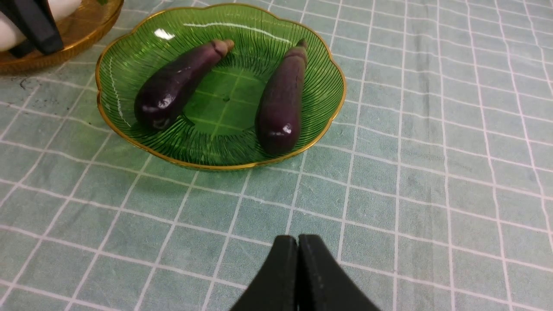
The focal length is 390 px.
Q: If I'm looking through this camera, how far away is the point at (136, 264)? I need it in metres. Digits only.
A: 0.311
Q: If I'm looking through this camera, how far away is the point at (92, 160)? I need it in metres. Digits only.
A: 0.365
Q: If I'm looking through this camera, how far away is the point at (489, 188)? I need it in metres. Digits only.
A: 0.392
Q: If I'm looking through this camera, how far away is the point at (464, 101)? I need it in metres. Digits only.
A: 0.471
